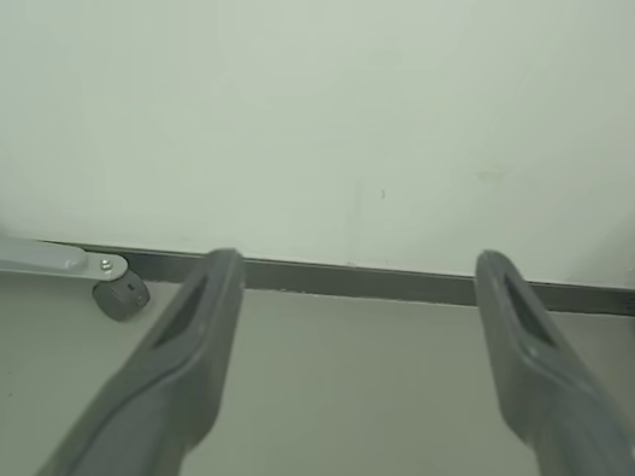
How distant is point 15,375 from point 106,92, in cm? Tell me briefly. Measured in 3D, the distance from point 106,92 to point 15,375 is 34.2 cm.
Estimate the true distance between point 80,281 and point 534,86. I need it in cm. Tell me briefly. Point 80,281 and point 534,86 sit about 63.8 cm from each other.
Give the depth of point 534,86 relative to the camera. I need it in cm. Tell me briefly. Point 534,86 has a depth from the camera of 65.4 cm.
